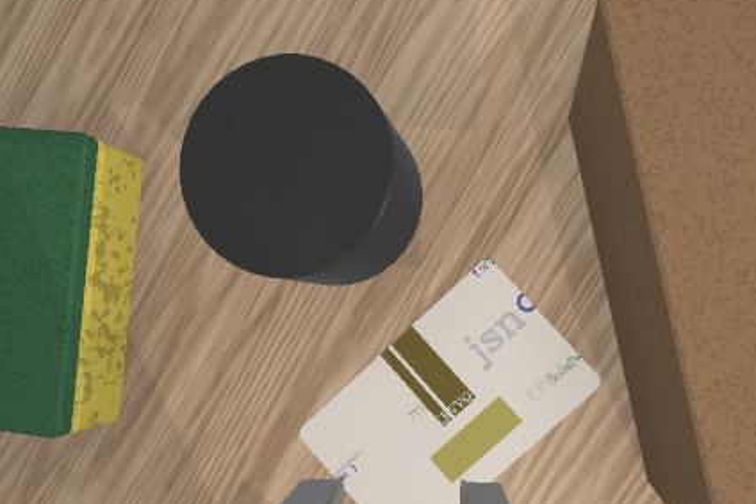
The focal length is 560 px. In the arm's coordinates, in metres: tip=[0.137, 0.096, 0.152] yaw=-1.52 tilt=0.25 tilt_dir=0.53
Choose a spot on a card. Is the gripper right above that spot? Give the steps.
Card: at (448, 405)
Where the gripper would land: (447, 423)
Gap right in the image ≈ 0.000 m
Gap up in the image ≈ 0.005 m
Image right, in the arm's axes = (cos(yaw), sin(yaw)) = (cos(-1.52), sin(-1.52)) = (0.051, -0.999)
Image up, in the arm's axes = (-sin(yaw), cos(yaw)) = (0.999, 0.051)
Move = gap right × image right + gap up × image up = 0.000 × (0.051, -0.999) + 0.005 × (0.999, 0.051) = (0.005, 0.000) m
Goal = tip + move = (0.137, 0.096) + (0.005, 0.000) = (0.142, 0.096) m
Distance to move = √(0.005² + 0.000²) = 0.005 m
Lined up (within 0.02 m)? 0.005 < 0.02, so yes
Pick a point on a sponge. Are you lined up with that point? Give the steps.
Sponge: at (13, 278)
Where the gripper would land: (447, 423)
Gap right in the image ≈ -0.128 m
Gap up in the image ≈ 0.043 m
Image right, in the arm's axes = (cos(yaw), sin(yaw)) = (cos(-1.52), sin(-1.52)) = (0.051, -0.999)
Image up, in the arm's axes = (-sin(yaw), cos(yaw)) = (0.999, 0.051)
Move = gap right × image right + gap up × image up = -0.128 × (0.051, -0.999) + 0.043 × (0.999, 0.051) = (0.036, 0.130) m
Goal = tip + move = (0.137, 0.096) + (0.036, 0.130) = (0.173, 0.226) m
Distance to move = √(0.036² + 0.130²) = 0.135 m
Lined up (within 0.02 m)? 0.135 ≥ 0.02, so no
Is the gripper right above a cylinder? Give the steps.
Cylinder: at (298, 173)
Where the gripper would land: (447, 423)
Gap right in the image ≈ -0.033 m
Gap up in the image ≈ 0.070 m
Image right, in the arm's axes = (cos(yaw), sin(yaw)) = (cos(-1.52), sin(-1.52)) = (0.051, -0.999)
Image up, in the arm's axes = (-sin(yaw), cos(yaw)) = (0.999, 0.051)
Move = gap right × image right + gap up × image up = -0.033 × (0.051, -0.999) + 0.070 × (0.999, 0.051) = (0.068, 0.037) m
Goal = tip + move = (0.137, 0.096) + (0.068, 0.037) = (0.205, 0.133) m
Distance to move = √(0.068² + 0.037²) = 0.077 m
Lined up (within 0.02 m)? 0.077 ≥ 0.02, so no
